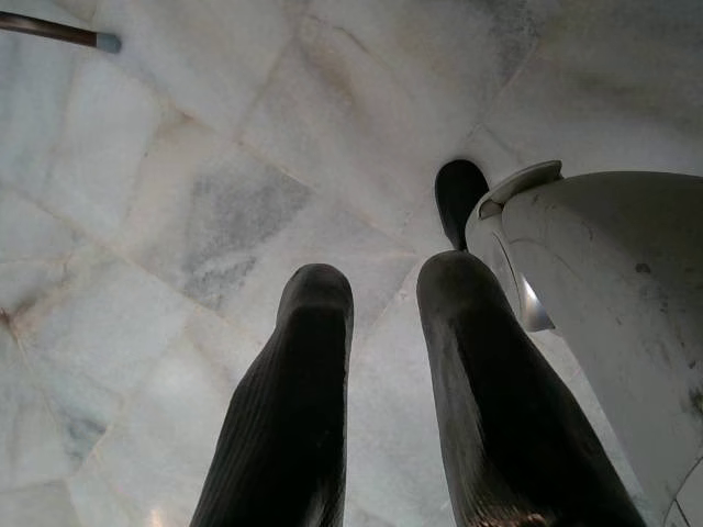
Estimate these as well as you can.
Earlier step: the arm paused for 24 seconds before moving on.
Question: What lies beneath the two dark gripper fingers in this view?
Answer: A pale, marble-like tiled floor lies beneath them.

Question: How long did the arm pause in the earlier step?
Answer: 24 seconds

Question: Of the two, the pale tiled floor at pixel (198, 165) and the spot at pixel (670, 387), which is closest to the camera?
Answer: spot at pixel (670, 387)

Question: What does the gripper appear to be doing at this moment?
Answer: It is pointing down at the floor with nothing between its fingers, beside a pale, scuffed object, though the exact task isn't clear.

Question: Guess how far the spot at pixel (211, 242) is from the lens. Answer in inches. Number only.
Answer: 26.8

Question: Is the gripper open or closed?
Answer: The gripper is open, with a clear gap between its two fingers.

